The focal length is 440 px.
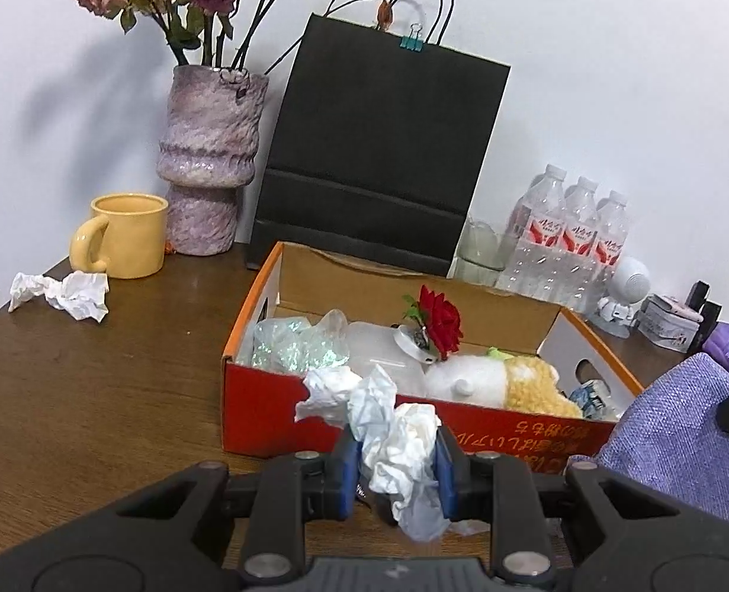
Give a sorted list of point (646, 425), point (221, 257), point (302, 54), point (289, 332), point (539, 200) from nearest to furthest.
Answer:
point (646, 425) → point (289, 332) → point (302, 54) → point (221, 257) → point (539, 200)

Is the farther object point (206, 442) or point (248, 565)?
point (206, 442)

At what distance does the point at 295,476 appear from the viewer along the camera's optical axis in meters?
0.09

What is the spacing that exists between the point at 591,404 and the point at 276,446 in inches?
10.50

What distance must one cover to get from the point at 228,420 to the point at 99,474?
9.0 cm

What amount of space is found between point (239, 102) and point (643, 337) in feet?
2.46

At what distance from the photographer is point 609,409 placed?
32.7 cm

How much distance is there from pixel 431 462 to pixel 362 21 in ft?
1.89

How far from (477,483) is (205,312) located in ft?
1.22

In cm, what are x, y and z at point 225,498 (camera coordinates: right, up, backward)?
(-3.1, -4.4, -8.6)

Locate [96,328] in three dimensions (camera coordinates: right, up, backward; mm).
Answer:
(-242, -24, -344)

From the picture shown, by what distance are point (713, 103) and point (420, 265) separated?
643mm

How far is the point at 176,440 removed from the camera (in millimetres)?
257

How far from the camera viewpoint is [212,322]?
15.82 inches

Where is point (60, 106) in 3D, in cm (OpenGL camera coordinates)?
(-49.0, 31.0, -53.7)

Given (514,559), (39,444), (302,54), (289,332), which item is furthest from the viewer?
(302,54)

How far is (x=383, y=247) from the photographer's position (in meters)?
0.54

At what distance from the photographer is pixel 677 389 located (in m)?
0.18

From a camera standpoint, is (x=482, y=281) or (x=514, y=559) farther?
(x=482, y=281)

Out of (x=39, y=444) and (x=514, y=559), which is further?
(x=39, y=444)

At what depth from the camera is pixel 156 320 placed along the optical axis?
0.38 m

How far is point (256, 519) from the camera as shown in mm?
71

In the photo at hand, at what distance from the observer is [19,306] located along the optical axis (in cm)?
33.6
